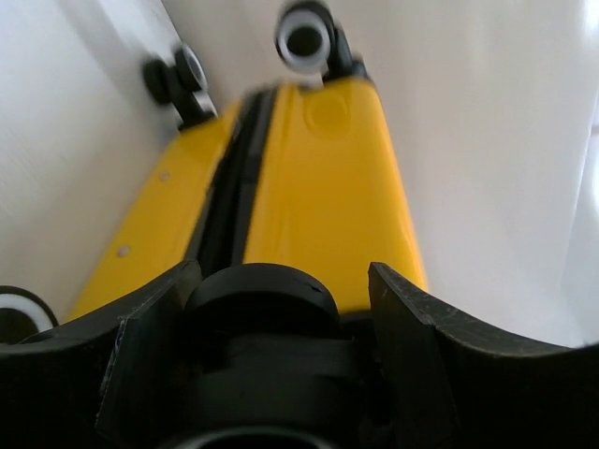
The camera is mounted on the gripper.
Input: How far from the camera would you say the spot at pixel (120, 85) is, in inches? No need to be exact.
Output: I'd estimate 13 in.
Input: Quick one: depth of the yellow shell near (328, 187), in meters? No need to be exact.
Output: I'd say 0.22 m.
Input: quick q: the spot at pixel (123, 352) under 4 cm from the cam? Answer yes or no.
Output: No
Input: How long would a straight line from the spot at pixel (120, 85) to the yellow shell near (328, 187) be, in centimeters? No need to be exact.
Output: That's roughly 25 cm.
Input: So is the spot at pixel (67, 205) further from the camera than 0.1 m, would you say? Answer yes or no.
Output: Yes
